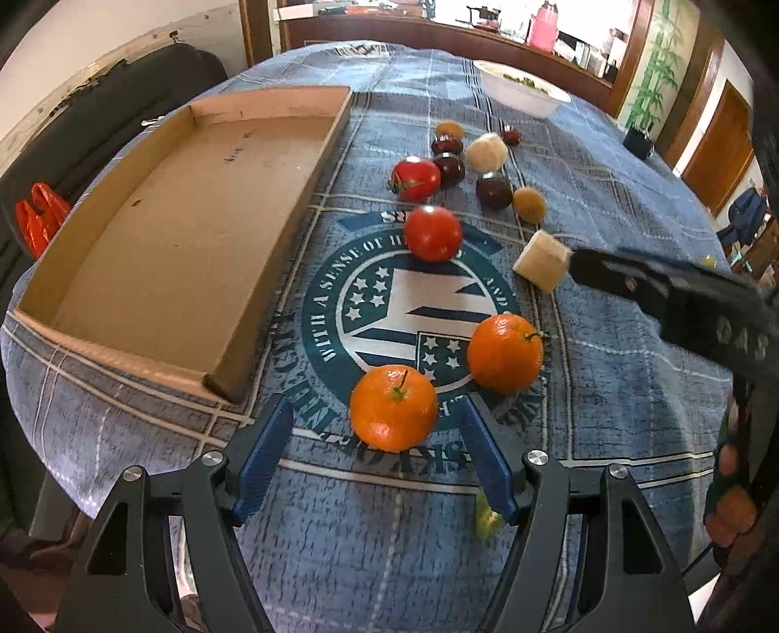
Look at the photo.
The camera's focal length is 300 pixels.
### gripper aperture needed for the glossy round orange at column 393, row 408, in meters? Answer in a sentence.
The glossy round orange at column 393, row 408 measures 0.034 m across.

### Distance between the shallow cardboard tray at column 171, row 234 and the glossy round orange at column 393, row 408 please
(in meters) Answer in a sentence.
The segment joining the shallow cardboard tray at column 171, row 234 and the glossy round orange at column 393, row 408 has a length of 0.189 m.

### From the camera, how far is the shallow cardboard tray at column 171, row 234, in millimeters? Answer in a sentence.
The shallow cardboard tray at column 171, row 234 has a depth from the camera of 171 mm.

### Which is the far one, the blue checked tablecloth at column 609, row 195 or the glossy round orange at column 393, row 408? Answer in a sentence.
Of the pair the blue checked tablecloth at column 609, row 195 and the glossy round orange at column 393, row 408, the one farther out is the blue checked tablecloth.

